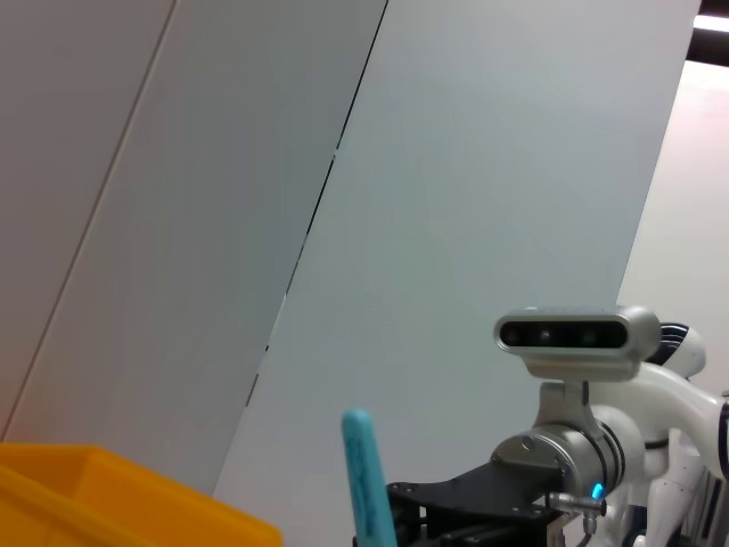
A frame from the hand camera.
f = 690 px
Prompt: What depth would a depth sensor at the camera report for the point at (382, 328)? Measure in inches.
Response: 34.5 inches

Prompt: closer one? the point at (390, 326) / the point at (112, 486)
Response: the point at (112, 486)

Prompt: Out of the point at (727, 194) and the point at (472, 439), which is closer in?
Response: the point at (472, 439)

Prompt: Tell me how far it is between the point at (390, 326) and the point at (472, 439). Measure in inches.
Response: 6.6 inches

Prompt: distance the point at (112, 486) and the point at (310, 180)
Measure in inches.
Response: 18.3 inches

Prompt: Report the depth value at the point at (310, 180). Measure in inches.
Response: 35.1 inches

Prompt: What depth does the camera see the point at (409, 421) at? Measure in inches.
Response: 33.3 inches

